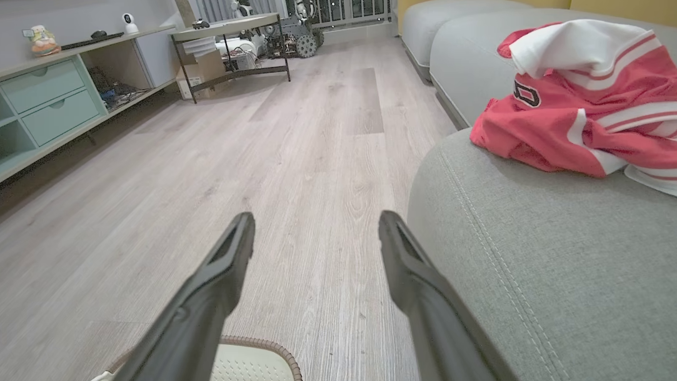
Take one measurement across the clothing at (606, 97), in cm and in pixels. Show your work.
True size ≈ 14.7 cm
Opposite edges: (590, 174), (623, 24)
Size in pixels = √((623 − 590)² + (174 − 24)²) = 154 px
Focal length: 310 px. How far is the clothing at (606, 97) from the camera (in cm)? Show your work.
Distance = focal length × true size ÷ size in pixels = 310 × 14.7 ÷ 154 = 29.6 cm
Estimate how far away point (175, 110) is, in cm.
223.2
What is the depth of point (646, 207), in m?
0.272
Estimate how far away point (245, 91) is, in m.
2.376
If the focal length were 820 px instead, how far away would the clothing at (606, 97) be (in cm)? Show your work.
Distance = focal length × true size ÷ size in pixels = 820 × 14.7 ÷ 154 = 78.3 cm
